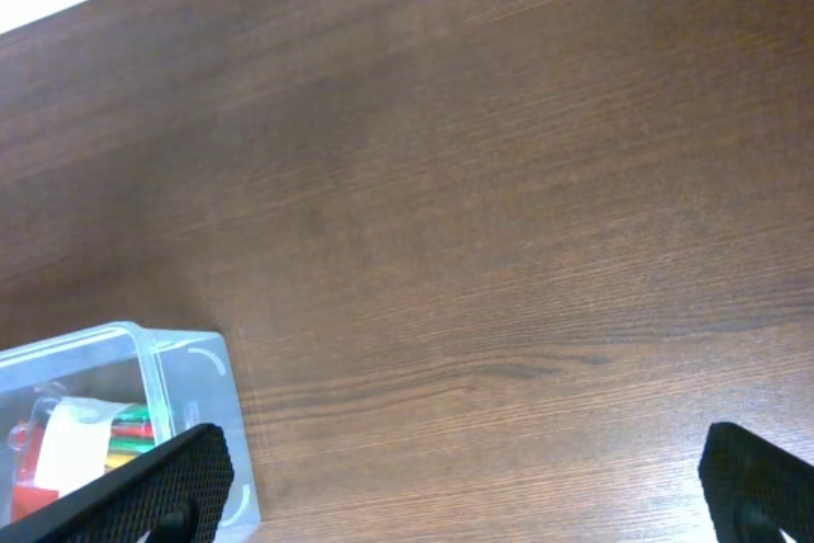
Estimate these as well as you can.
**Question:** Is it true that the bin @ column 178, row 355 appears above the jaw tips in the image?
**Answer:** yes

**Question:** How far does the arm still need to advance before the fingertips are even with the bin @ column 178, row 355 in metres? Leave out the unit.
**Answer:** 0.210

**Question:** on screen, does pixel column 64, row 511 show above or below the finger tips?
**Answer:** below

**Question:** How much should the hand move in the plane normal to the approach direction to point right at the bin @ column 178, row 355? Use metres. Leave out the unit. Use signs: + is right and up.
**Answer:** -0.196, -0.123

